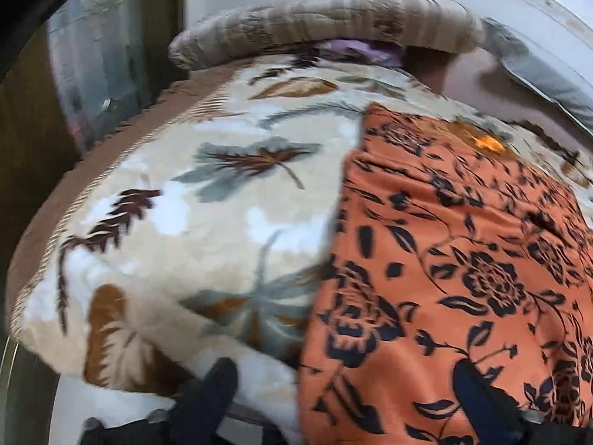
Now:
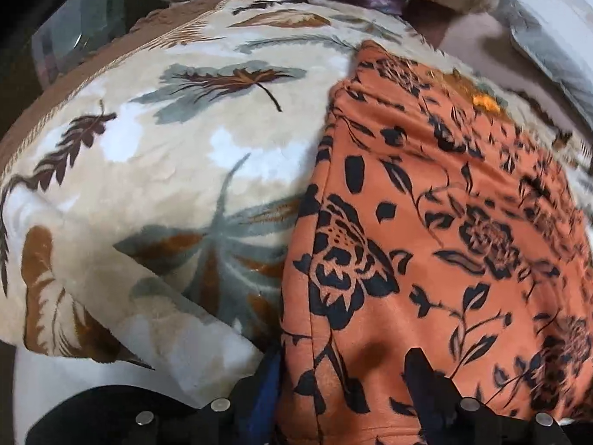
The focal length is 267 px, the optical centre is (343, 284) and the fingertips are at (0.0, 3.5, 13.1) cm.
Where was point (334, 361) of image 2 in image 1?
[351, 390]
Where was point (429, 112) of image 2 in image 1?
[431, 170]
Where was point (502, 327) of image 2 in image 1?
[508, 358]
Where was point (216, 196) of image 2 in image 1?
[256, 267]
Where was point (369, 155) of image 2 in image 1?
[378, 222]
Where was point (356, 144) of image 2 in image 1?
[366, 215]
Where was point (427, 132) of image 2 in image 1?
[429, 192]
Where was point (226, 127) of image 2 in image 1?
[259, 207]
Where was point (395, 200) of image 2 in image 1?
[401, 260]
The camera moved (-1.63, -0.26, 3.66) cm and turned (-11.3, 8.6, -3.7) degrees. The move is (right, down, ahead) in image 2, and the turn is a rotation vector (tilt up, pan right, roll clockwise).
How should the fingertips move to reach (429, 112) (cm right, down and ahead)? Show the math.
In image 1: (431, 170)
Lens distortion: too large to triangulate
Depth by eye ≈ 21.9 cm
Right of the camera ≈ 8.7 cm
Down from the camera ≈ -17.4 cm
Offset = (right, down, depth) − fingertips = (8.7, -17.4, 21.9) − (0.0, 3.5, 13.1) = (8.7, -20.9, 8.8) cm
Is that point where the fingertips would close? no
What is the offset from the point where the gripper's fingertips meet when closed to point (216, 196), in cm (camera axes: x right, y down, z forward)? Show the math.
In image 1: (256, 267)
Lens distortion: too large to triangulate
Depth by eye ≈ 13.8 cm
Right of the camera ≈ -7.4 cm
Down from the camera ≈ -5.2 cm
Offset = (right, down, depth) − fingertips = (-7.4, -5.2, 13.8) − (0.0, 3.5, 13.1) = (-7.4, -8.7, 0.7) cm
Is that point where the fingertips would close? no
